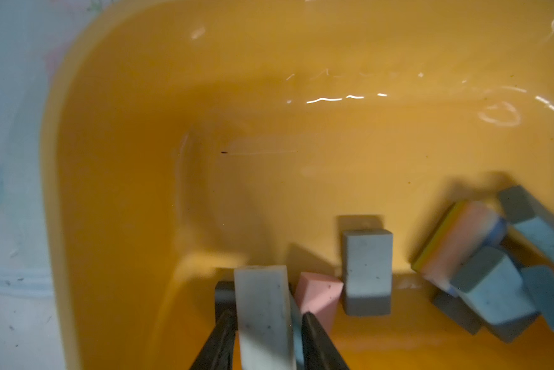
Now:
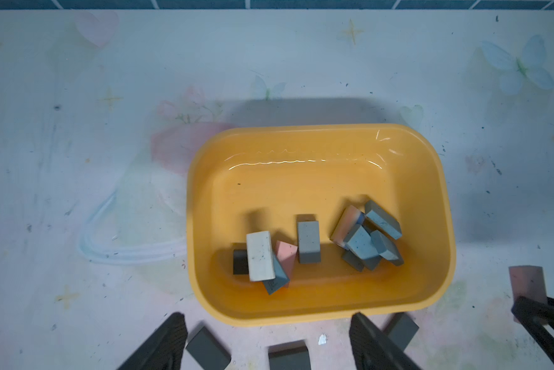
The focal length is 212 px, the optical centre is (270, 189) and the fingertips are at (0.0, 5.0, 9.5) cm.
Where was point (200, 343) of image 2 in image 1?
out of view
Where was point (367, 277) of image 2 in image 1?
[485, 341]
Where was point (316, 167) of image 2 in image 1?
[392, 110]
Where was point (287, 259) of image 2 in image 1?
[322, 310]
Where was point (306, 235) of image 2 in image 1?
[365, 264]
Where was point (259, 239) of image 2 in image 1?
[263, 289]
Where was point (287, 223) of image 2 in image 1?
[323, 234]
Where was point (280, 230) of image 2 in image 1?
[307, 248]
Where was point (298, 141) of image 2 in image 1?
[354, 41]
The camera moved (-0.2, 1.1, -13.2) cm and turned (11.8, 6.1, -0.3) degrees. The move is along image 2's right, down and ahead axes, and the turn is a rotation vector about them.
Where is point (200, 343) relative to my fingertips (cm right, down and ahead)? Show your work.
Same point in image 1: out of view, so can't triangulate
Estimated depth ≈ 22.4 cm
Right of the camera ≈ -7.4 cm
Down from the camera ≈ 15.2 cm
Offset = (right, down, depth) − fingertips = (-7.4, 15.2, 22.4) − (0.0, 5.0, 9.5) = (-7.4, 10.2, 12.9) cm
Would the fingertips close on that exact spot? no
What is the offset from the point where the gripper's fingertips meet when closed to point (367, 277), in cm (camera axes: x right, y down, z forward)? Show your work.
Same point in image 1: (485, 341)
Lens distortion: small
With the camera's turn undone = (485, 341) rotated by (-11.8, -6.1, 0.3) degrees = (476, 398)
Parallax in y = 398 − 277 = 121 px
Pixels from centre = 398 − 189 = 209 px
Depth = (focal length × move down − pixels from centre × move ahead) ÷ parallax = (212 × 1.1 − 209 × (-13.2)) ÷ 121 = (233.2 − (-2758.8)) ÷ 121 = 2992 ÷ 121 = 24.7 cm
Right of the camera ≈ 11.3 cm
Down from the camera ≈ 9.5 cm
Offset = (right, down, depth) − fingertips = (11.3, 9.5, 24.7) − (0.0, 5.0, 9.5) = (11.3, 4.5, 15.2) cm
Would the fingertips close on that exact spot? no
